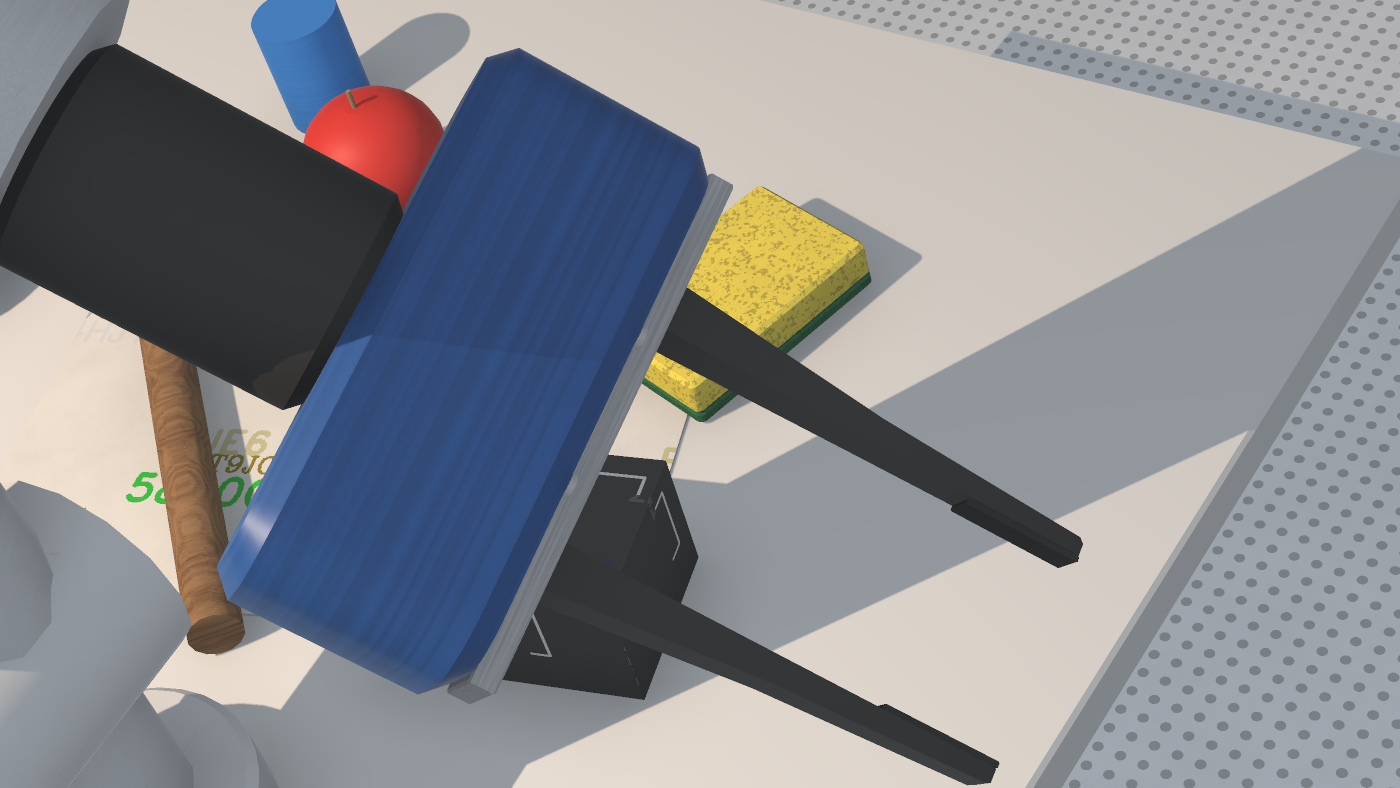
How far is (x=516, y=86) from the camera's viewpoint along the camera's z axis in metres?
0.455

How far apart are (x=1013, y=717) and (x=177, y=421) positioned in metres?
0.418

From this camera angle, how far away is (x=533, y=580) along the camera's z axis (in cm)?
44.7

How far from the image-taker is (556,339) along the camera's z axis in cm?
44.6

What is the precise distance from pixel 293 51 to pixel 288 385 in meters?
0.768

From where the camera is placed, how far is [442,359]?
438 millimetres

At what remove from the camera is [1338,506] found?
1.886m

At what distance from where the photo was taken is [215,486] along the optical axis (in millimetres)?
1035

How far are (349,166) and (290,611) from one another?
696 millimetres

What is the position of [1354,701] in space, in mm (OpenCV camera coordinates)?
(503, 236, 1758)

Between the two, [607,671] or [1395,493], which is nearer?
[607,671]

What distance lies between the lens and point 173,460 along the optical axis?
1.039m

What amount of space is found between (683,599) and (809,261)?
0.177 metres

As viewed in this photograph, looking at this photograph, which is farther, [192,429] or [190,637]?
[192,429]

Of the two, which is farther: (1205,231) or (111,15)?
(1205,231)

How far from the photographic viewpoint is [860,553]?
0.951 metres

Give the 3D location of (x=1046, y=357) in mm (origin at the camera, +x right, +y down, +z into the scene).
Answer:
(152, -16, 1003)

